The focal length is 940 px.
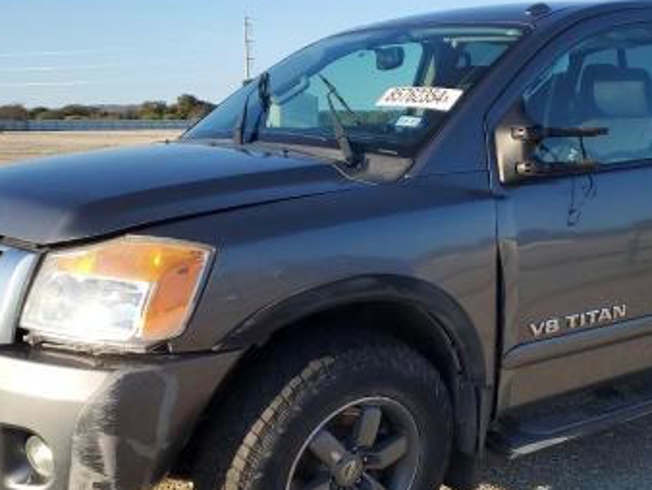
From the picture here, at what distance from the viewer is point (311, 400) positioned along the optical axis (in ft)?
9.08

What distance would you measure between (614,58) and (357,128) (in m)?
1.08

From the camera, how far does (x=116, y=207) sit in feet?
8.98

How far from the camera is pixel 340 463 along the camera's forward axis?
9.50 ft

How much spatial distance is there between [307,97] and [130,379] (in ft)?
5.48

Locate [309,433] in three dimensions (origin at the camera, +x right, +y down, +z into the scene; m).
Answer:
(-0.05, 0.56, 2.79)

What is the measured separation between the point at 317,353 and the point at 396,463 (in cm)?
51

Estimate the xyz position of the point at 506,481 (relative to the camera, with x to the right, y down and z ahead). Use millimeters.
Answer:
(735, 966, 3769)

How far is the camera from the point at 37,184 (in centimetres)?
306

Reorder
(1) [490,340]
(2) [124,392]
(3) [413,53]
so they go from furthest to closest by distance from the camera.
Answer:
(3) [413,53]
(1) [490,340]
(2) [124,392]

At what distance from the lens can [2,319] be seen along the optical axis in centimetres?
272

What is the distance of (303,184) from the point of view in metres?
2.96

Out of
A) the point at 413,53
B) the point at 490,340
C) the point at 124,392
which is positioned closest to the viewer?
the point at 124,392

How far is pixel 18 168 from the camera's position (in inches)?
133

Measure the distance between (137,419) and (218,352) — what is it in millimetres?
278

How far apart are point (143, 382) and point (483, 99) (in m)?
1.52

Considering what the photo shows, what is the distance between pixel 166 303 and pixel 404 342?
839 millimetres

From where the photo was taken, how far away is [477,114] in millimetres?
3230

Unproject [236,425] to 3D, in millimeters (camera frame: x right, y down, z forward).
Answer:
(-254, 517, 2727)

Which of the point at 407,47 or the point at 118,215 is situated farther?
the point at 407,47

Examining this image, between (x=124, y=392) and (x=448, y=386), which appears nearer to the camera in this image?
(x=124, y=392)

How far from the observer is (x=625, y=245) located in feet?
11.2

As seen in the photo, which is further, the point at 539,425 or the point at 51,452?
the point at 539,425
